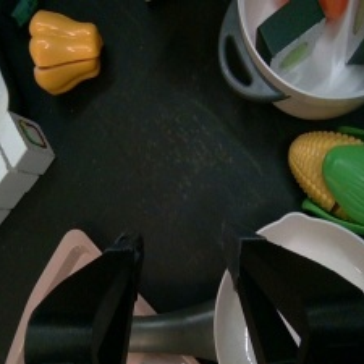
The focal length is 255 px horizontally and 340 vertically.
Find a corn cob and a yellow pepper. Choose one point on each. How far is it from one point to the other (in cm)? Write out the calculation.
Corn cob: at (332, 162), depth ≈ 15.2 cm
Yellow pepper: at (63, 52), depth ≈ 22.8 cm
Offset across the image ≈ 21.1 cm
Depth offset = 22.8 − 15.2 = 7.6 cm
Straight-line distance = √(offset across the image² + depth offset²) = √(21.1² + 7.6²) = 22.4 cm
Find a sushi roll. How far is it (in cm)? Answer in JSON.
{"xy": [30, 141], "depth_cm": 24.5}
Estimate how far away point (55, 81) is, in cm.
23.5
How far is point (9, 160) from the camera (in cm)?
24.2
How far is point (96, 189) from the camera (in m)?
0.249
